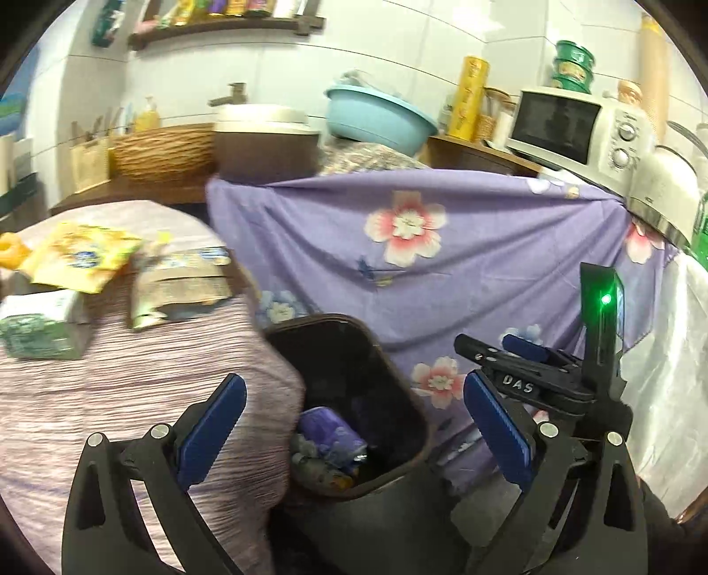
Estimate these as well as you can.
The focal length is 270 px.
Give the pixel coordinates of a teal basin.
(x=381, y=120)
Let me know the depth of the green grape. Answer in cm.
not in frame
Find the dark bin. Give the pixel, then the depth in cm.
(x=350, y=398), 54.7 centimetres
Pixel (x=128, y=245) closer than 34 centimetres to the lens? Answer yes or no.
yes
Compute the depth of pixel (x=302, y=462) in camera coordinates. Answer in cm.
around 47.5 centimetres
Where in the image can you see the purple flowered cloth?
(x=465, y=248)
